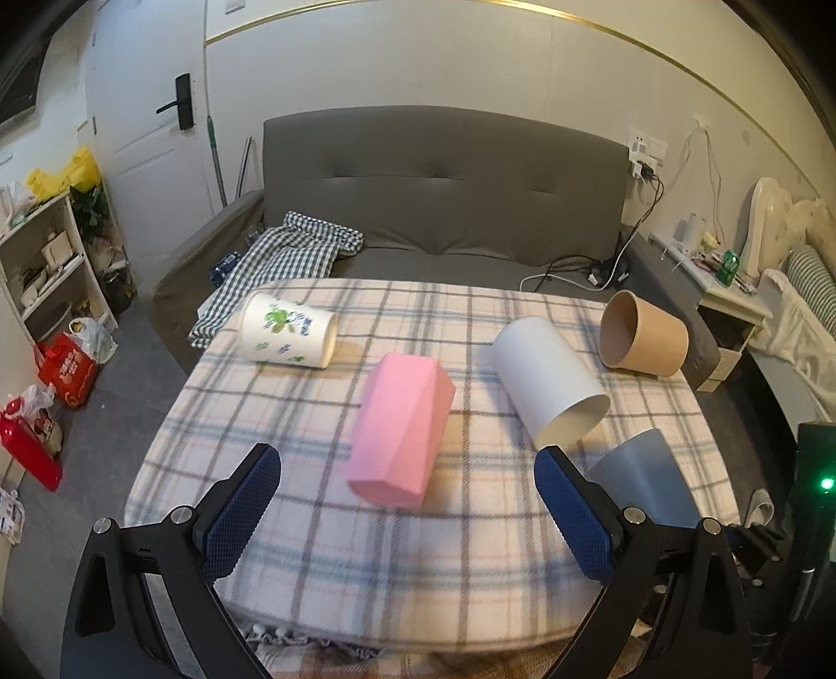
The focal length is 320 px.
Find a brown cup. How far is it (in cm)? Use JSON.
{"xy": [640, 338], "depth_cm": 25.7}
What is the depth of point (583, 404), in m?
0.232
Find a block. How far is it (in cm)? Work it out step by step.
Position in the image: (405, 409)
Opposite edges: (358, 418), (440, 441)
Size in pixels = sqrt((440 - 358)^2 + (441 - 418)^2) = 85 px
Real size: about 5.6 cm
Depth = focal length * real size / size in pixels = 320 * 5.6 / 85 = 21.1 cm
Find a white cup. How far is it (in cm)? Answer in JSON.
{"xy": [277, 331], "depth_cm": 26.7}
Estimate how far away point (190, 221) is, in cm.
112.2
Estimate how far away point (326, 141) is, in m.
0.788
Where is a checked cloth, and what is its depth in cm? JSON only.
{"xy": [303, 248], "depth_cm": 79.3}
